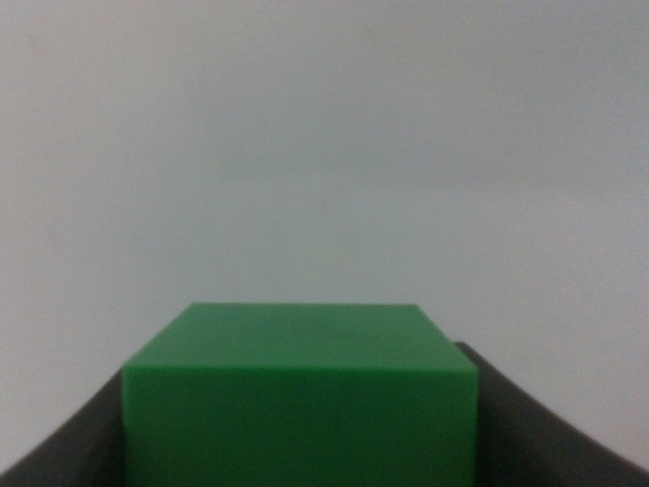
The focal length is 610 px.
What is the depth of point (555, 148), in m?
0.219
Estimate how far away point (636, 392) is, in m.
0.227
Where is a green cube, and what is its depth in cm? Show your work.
Position in the image: (288, 394)
Edges: (123, 395), (475, 395)
Span in the image = 475 - 123 = 352 px
Actual span ≈ 5.4 cm
Distance from the camera = focal length · actual span / span in the image = 610 · 5.4 / 352 = 9.4 cm
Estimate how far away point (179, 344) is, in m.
0.114
